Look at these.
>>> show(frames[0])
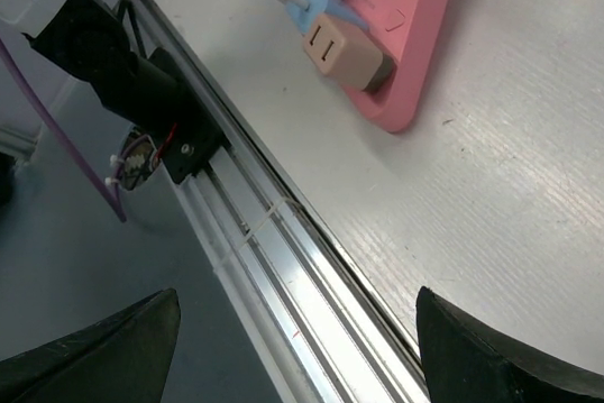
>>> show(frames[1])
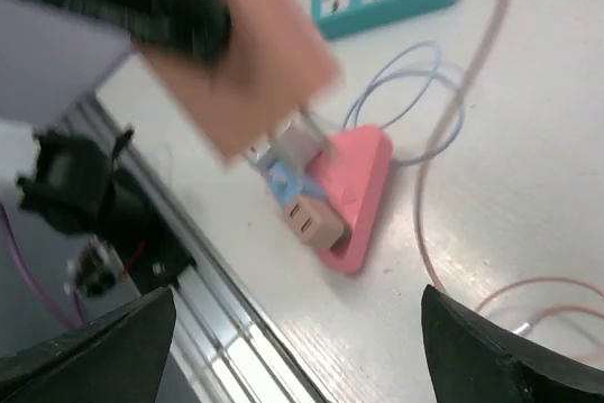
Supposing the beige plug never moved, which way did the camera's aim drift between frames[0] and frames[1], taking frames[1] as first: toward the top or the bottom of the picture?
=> the bottom
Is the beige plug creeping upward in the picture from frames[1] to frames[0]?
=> yes
